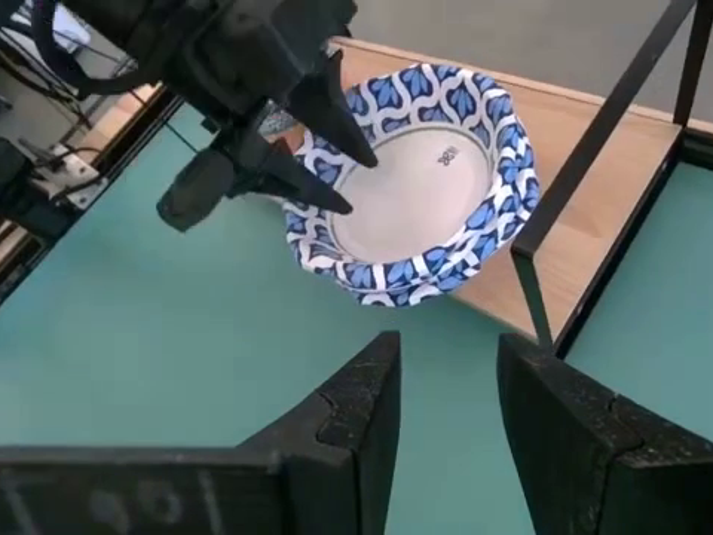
Pixel column 397, row 347 or pixel column 346, row 118: which one is farther away from the camera?
Between pixel column 397, row 347 and pixel column 346, row 118, the greater distance from the camera belongs to pixel column 346, row 118.
am i right that pixel column 165, row 164 is further from camera than pixel column 57, row 358
Reply YES or NO.
YES.
Which is at less depth: pixel column 645, row 271 or pixel column 211, row 342?
From the camera's viewpoint, the closer of pixel column 645, row 271 and pixel column 211, row 342 is pixel column 645, row 271.
please estimate depth for pixel column 447, row 268
Relative to the camera, pixel column 447, row 268 sits at a depth of 10.3 in.
Say how far pixel column 211, row 342 is from pixel column 165, row 164.
The Euclidean distance from pixel column 211, row 342 to pixel column 165, row 164 measures 12.2 in.
